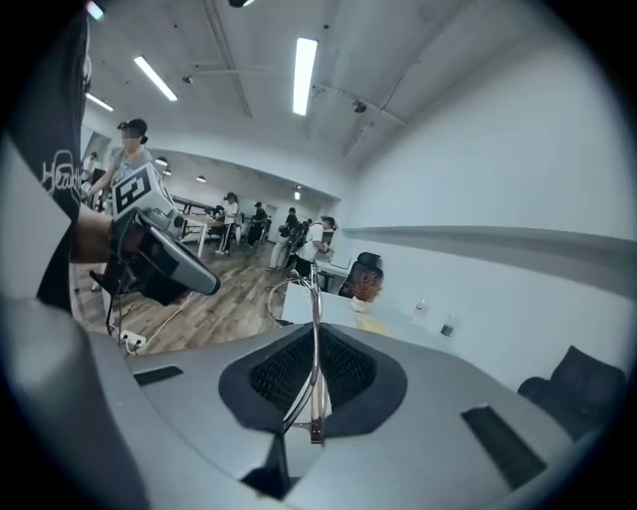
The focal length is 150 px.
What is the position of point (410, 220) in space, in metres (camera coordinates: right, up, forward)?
(0.828, 0.275, 1.206)

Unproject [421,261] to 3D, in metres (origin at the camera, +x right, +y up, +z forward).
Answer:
(0.879, -0.085, 1.127)

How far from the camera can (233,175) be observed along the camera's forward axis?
399.8cm

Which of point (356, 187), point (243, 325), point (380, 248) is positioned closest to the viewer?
point (243, 325)

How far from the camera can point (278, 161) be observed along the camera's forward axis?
112.70 inches

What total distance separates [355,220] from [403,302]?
165.3 cm

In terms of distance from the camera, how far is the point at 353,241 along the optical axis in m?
2.709

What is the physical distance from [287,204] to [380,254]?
3.545 metres

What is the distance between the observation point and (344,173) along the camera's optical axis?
3132mm

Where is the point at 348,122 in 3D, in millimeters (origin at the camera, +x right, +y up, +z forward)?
(549, 2278, 2141)

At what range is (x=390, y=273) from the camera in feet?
4.873

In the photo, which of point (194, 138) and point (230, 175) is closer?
point (194, 138)

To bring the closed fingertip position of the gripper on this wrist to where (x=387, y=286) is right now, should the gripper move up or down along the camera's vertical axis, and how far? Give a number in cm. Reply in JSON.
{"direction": "down", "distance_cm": 31.2}

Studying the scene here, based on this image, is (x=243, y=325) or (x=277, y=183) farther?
(x=277, y=183)

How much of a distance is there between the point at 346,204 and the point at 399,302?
250.2 centimetres

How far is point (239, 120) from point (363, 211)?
3.442 m

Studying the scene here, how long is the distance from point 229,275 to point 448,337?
296.9 centimetres

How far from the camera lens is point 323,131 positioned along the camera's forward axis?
2613mm

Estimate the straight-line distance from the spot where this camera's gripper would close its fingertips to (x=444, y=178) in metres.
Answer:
1.407

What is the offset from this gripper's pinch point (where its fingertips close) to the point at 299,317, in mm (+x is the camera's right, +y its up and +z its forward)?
(-77, -246, 542)

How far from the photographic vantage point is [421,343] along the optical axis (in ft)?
2.189

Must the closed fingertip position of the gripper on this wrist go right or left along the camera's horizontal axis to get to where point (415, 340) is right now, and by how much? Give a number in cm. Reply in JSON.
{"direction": "right", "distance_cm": 56.2}

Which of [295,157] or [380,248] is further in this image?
[295,157]

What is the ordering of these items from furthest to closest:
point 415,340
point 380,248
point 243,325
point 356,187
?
point 356,187 > point 380,248 > point 243,325 > point 415,340

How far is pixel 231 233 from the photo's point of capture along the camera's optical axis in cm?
348.4

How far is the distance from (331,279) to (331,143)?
9.621 feet

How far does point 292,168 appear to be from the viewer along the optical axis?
2936 mm
